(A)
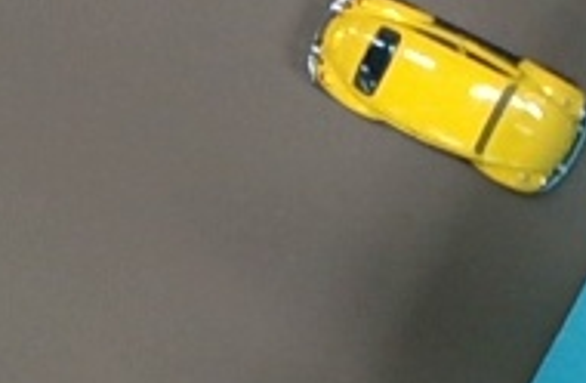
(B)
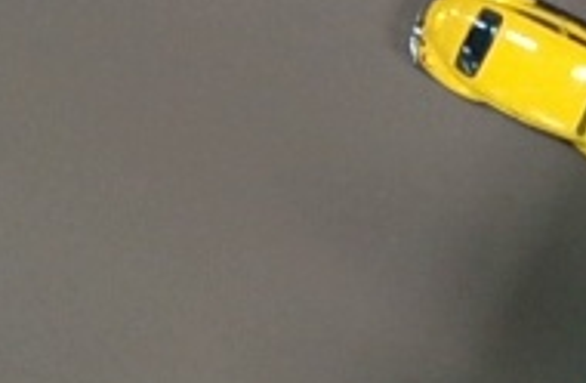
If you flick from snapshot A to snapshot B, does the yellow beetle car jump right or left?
right

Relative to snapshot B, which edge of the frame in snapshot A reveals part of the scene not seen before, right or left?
right

